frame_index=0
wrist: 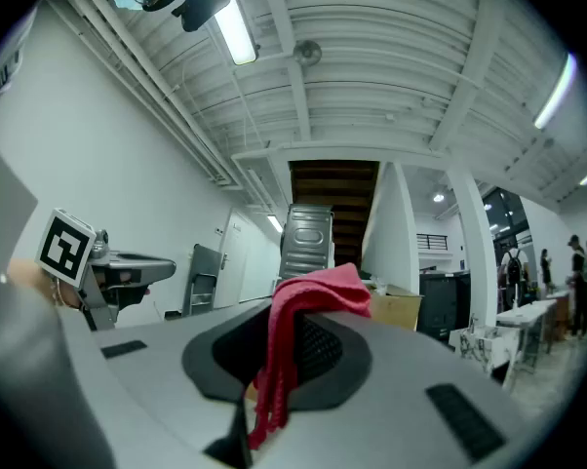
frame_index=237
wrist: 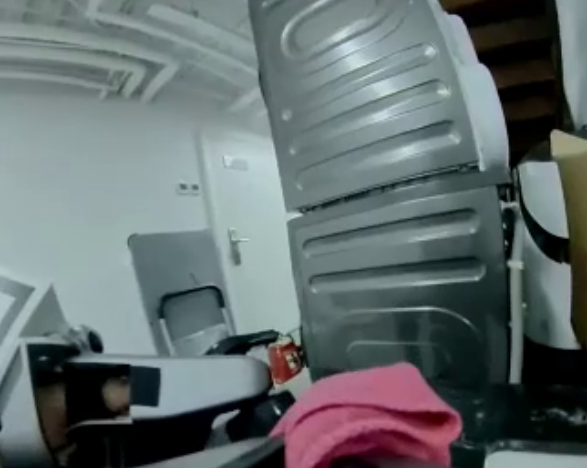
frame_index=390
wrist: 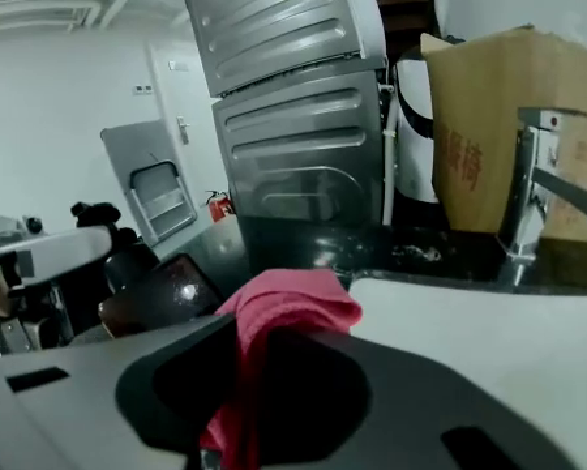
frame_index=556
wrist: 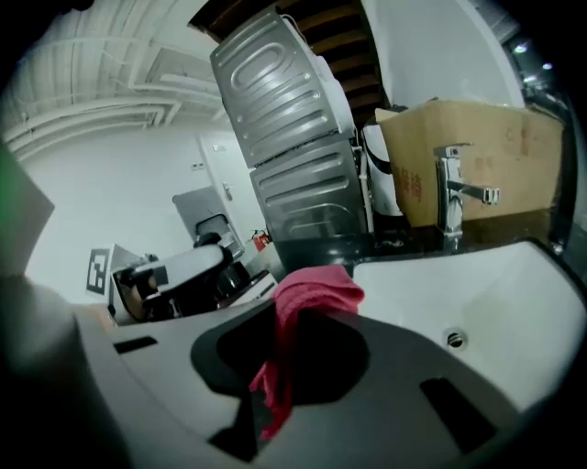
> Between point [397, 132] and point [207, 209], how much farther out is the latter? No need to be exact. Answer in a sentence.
The distance from the camera to point [207, 209] exceeds that to point [397, 132] by 1.4 meters.
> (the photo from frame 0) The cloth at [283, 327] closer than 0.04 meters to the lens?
no
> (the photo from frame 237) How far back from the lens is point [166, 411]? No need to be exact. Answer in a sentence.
The depth of point [166, 411] is 0.1 meters.
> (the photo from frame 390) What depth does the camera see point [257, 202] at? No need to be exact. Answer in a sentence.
The camera sees point [257, 202] at a depth of 0.7 meters.
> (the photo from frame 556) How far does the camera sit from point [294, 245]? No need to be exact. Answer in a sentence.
Looking through the camera, point [294, 245] is about 0.4 meters away.
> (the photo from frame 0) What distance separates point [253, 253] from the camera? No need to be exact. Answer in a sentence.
The camera sees point [253, 253] at a depth of 3.8 meters.
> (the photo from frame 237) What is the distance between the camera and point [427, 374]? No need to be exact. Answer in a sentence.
The estimated depth of point [427, 374] from the camera is 0.5 meters.
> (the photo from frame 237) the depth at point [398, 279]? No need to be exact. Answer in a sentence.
The camera's distance to point [398, 279] comes out to 0.6 meters.
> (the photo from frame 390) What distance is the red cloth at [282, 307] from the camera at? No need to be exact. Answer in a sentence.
The red cloth at [282, 307] lies at roughly 0.1 meters from the camera.
